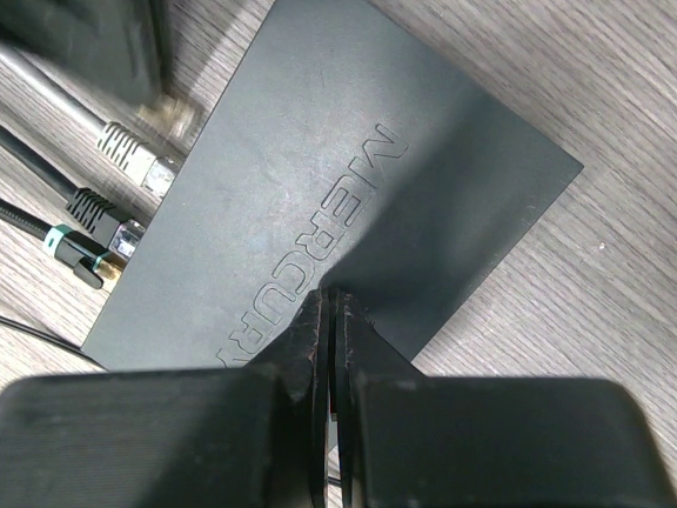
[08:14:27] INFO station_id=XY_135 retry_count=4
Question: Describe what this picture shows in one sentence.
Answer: A dark gripper is positioned over a flat dark box embossed with "MERCURY" on a grey wood-grain surface, with several cables along the box's left side.

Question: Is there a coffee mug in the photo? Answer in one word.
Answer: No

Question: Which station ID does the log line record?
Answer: XY_135

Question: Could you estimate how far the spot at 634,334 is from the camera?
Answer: 6.5 inches

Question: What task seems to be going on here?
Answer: Plugging or unplugging network cables

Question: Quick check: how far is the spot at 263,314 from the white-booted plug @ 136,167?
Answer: 2.7 inches

